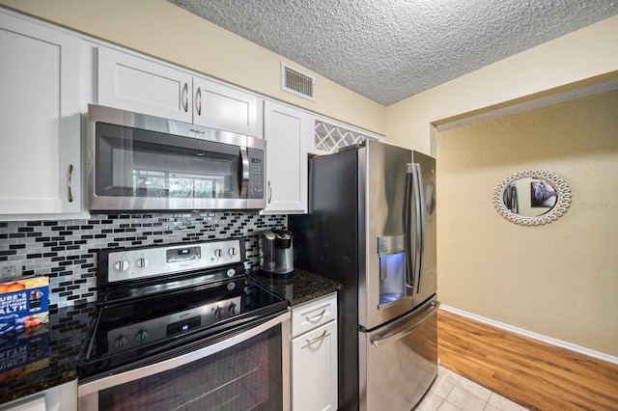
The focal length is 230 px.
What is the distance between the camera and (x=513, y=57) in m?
1.62

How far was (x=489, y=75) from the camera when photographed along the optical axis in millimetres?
1734

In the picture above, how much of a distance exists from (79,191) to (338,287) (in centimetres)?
142

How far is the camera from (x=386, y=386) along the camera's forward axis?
4.75 feet

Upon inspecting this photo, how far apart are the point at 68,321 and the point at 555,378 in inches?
134

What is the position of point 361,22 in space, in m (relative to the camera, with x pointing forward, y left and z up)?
(1.37, -0.31, 1.09)

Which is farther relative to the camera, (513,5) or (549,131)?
(549,131)

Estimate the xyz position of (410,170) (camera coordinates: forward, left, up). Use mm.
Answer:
(1553, -692, 239)

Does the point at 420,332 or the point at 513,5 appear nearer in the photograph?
the point at 513,5

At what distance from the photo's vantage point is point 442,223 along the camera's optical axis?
3.28 metres

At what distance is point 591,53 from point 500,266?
2262 millimetres

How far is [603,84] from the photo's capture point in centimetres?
201

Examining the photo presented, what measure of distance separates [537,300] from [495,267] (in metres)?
0.46

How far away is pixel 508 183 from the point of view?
106 inches

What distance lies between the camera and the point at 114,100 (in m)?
1.07

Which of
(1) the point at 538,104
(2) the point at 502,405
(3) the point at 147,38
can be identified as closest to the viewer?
(3) the point at 147,38

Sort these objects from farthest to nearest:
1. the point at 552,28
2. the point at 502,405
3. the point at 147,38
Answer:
the point at 502,405 → the point at 552,28 → the point at 147,38

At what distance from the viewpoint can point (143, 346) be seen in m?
0.84

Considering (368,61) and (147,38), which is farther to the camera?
(368,61)

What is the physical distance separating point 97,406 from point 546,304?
3692 millimetres

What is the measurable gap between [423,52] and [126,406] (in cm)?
246

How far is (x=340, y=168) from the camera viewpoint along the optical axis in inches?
60.5

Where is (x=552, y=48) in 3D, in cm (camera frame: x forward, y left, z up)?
(148, -158, 101)
